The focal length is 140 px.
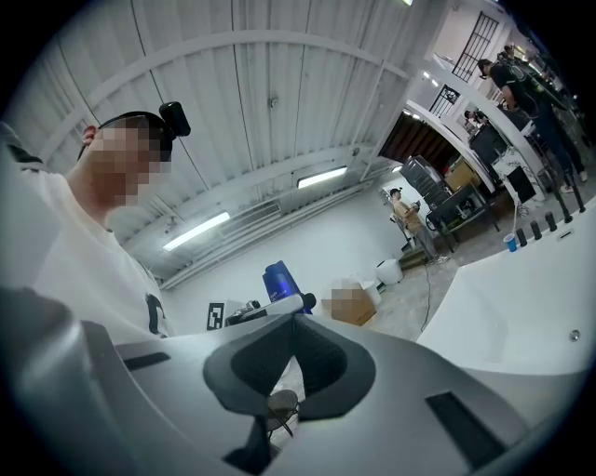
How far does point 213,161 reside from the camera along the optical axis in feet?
4.852

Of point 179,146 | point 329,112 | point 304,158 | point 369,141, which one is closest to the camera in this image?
point 179,146

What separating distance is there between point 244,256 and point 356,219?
308.9cm

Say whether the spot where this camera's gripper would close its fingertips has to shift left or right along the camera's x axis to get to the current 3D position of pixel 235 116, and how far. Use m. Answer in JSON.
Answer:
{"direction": "left", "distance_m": 0.643}

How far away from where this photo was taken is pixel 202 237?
2.505 meters

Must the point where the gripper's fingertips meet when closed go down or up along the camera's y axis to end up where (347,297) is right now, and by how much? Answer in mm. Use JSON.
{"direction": "down", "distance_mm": 866}

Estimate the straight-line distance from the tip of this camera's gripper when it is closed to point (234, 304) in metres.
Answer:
0.161

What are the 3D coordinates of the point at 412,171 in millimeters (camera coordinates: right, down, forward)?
(2561, -1570, 2373)

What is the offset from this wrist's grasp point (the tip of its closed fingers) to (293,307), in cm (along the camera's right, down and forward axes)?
(0.5, 3.1, 6.8)

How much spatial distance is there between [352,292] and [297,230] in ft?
6.360

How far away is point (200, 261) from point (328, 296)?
269.2cm

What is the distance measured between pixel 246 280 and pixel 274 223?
138.6 centimetres

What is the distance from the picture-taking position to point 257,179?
6.487ft

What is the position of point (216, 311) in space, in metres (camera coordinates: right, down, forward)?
(-0.135, 0.119, 0.210)

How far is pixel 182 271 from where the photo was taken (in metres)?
2.437

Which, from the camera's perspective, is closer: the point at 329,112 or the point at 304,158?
the point at 329,112

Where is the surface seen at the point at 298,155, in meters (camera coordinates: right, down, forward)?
(0.054, -1.477, 2.159)

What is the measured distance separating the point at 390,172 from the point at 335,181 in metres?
2.596

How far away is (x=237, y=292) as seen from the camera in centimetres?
284.7

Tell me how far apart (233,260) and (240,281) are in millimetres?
511

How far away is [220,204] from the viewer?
2.136 m

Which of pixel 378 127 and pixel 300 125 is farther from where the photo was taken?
pixel 378 127

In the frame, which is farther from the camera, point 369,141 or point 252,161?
point 369,141

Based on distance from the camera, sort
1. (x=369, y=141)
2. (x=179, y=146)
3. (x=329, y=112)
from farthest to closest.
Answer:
1. (x=369, y=141)
2. (x=329, y=112)
3. (x=179, y=146)

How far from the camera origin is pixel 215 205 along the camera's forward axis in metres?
2.088

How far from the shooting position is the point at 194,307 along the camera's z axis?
2.615 meters

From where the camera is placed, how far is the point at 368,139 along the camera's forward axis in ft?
8.470
